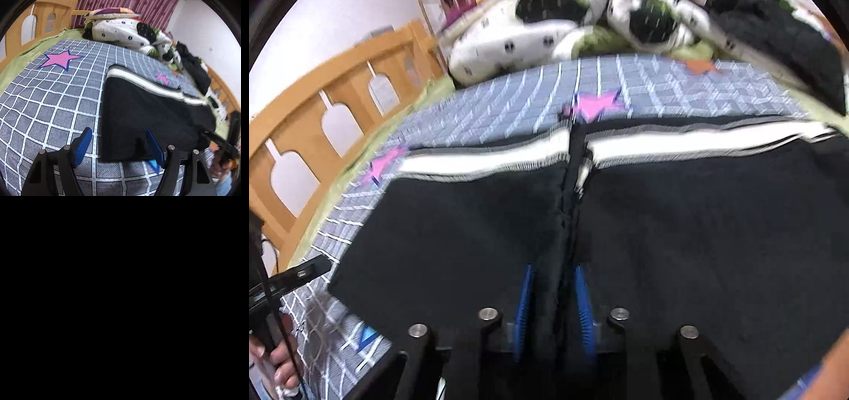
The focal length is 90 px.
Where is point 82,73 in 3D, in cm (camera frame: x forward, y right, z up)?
(24.2, -10.4, 9.0)

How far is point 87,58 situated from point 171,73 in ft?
1.73

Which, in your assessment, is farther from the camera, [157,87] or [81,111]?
[157,87]

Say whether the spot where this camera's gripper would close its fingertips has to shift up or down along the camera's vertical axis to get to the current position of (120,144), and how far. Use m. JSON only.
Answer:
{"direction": "down", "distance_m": 0.025}

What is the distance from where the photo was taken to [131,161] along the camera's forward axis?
0.13m

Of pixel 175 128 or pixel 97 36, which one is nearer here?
pixel 175 128

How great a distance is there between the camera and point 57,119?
0.454 feet

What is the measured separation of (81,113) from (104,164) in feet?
0.33

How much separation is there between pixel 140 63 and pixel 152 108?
12.51 inches

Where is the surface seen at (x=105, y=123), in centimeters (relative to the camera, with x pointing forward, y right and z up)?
(14.9, -2.2, -3.1)

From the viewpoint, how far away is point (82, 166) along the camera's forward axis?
10.4 cm

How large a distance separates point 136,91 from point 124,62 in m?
0.22

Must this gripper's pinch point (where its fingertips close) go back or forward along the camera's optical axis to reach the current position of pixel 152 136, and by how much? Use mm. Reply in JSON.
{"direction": "back", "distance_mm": 36}

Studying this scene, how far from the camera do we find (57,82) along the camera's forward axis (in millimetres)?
193

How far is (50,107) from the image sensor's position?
0.15 m

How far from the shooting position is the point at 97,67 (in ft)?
0.92

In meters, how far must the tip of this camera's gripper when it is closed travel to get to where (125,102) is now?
0.07

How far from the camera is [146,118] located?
0.18 m

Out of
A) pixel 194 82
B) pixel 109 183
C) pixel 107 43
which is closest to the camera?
pixel 109 183

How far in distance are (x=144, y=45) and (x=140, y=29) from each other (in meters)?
0.11

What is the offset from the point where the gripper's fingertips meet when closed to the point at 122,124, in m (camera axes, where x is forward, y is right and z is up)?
(0.019, 0.006, 0.002)

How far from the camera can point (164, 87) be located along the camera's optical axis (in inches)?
11.49

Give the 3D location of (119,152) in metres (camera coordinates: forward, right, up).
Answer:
(0.121, 0.000, -0.069)

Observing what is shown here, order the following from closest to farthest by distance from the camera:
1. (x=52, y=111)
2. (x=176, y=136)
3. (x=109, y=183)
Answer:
(x=109, y=183), (x=52, y=111), (x=176, y=136)

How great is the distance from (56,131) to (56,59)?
274mm

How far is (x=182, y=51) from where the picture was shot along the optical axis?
0.72 meters

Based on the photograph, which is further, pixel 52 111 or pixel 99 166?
pixel 52 111
